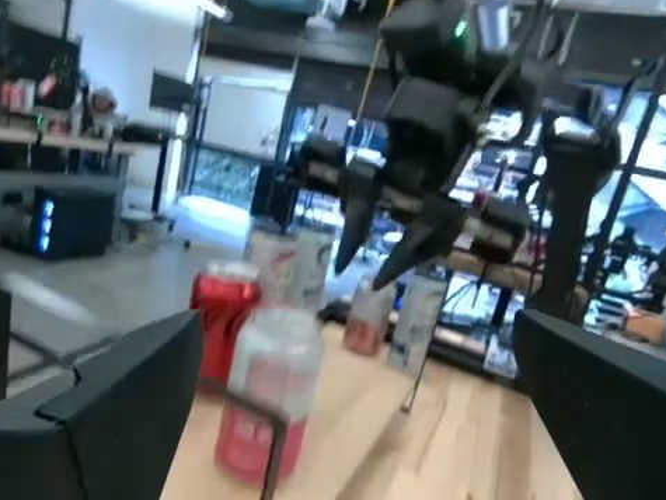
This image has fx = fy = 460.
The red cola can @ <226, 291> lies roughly 31.5 cm from the fingertips.
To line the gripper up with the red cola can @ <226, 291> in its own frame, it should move 9.2 cm left and 11.8 cm down.
